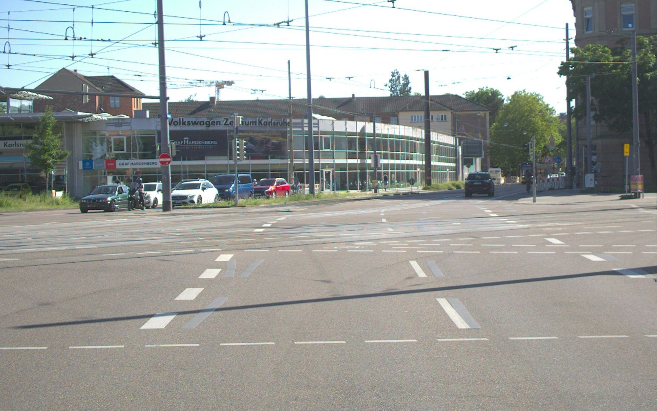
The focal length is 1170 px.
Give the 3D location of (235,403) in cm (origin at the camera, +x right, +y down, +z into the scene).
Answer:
(-63, 140, 818)

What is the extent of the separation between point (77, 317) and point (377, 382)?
552 cm

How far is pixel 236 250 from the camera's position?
76.5ft

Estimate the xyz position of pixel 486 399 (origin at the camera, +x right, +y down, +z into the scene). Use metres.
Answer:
(1.14, 1.40, 8.35)

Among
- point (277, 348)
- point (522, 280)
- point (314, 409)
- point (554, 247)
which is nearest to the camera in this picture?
point (314, 409)

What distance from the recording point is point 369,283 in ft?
57.0

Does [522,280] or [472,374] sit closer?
[472,374]

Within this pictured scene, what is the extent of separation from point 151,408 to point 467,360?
3350 mm

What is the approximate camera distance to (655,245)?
80.7 feet

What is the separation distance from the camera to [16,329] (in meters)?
12.3

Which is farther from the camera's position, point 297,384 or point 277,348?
point 277,348

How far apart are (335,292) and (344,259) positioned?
5172 mm

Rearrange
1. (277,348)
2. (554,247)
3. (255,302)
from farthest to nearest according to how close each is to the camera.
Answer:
(554,247), (255,302), (277,348)

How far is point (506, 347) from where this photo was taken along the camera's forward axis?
10.9 meters

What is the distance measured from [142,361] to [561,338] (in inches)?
162

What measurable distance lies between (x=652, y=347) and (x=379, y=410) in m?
4.11

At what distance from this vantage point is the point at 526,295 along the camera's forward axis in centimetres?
1573

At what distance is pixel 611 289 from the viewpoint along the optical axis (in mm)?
16477

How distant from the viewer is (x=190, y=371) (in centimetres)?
955

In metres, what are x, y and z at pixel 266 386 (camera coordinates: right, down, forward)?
(-0.45, 1.38, 8.79)

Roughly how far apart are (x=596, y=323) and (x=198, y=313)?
4570 millimetres

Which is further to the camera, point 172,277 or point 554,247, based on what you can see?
point 554,247

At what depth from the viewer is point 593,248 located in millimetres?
23994
